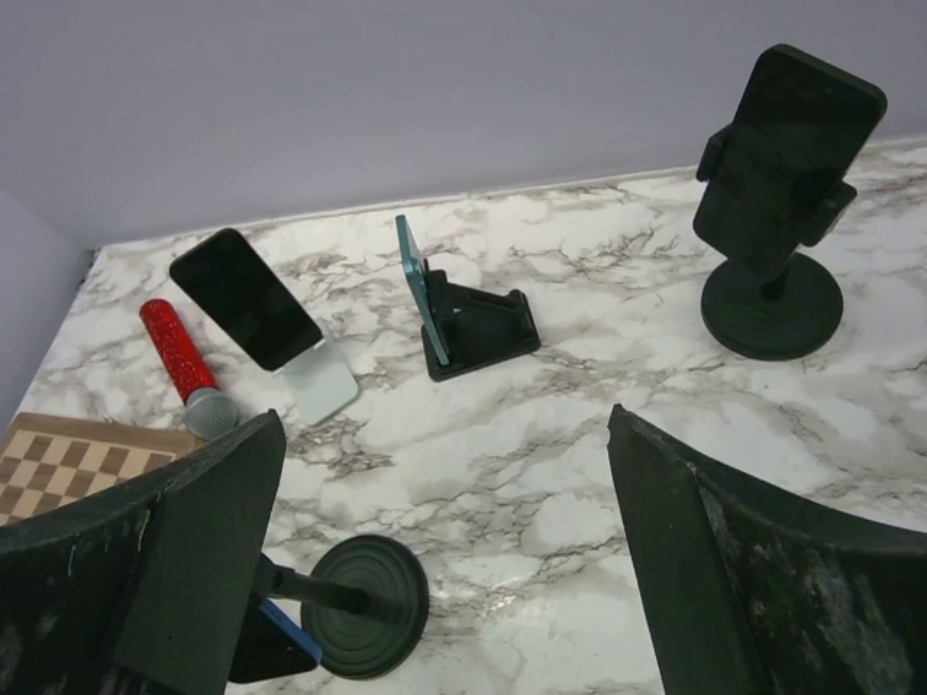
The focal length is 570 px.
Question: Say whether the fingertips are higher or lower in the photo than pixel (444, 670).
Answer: Higher.

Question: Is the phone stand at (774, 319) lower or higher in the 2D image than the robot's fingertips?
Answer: Higher.

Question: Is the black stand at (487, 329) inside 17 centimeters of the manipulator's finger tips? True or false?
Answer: false

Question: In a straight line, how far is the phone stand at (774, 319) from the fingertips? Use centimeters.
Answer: 43.1 centimeters.

